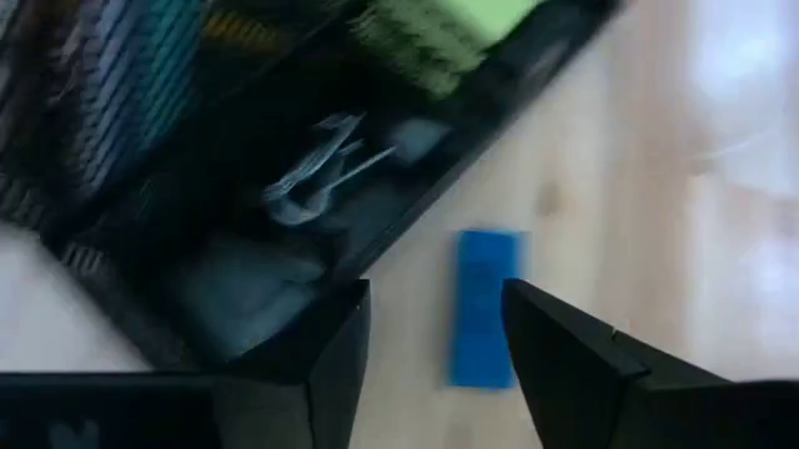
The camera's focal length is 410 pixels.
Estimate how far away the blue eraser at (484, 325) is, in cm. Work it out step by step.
True span ≈ 4.9 cm
Edge pixels: (481, 386), (490, 231)
Span in the image = sqrt((490 - 481)^2 + (386 - 231)^2) = 155 px
Depth = focal length * true span / span in the image = 410 * 4.9 / 155 = 13.0 cm
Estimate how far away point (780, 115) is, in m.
0.18
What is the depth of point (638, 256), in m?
0.15
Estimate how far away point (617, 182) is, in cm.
15.4
